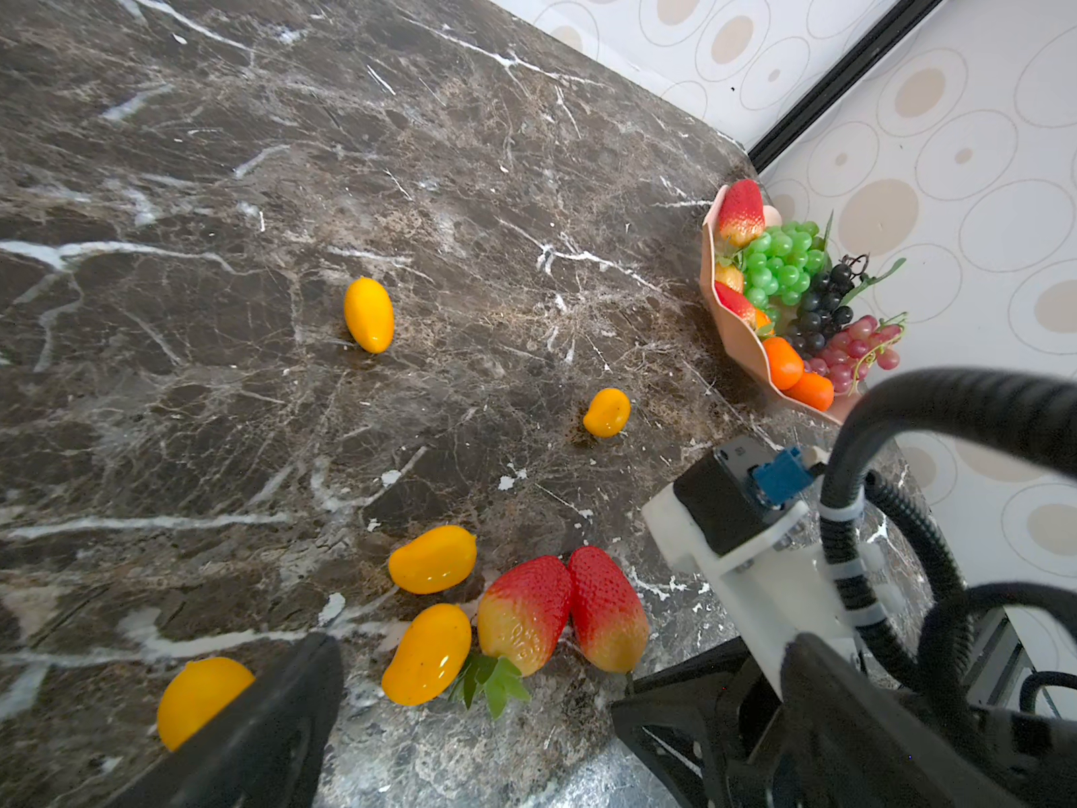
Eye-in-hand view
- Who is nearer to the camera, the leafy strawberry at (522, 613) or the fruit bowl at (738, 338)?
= leafy strawberry
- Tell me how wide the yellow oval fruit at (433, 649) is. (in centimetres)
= 2.7
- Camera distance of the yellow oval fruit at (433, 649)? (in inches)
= 7.3
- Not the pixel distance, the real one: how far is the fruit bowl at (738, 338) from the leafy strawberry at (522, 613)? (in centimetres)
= 27.5
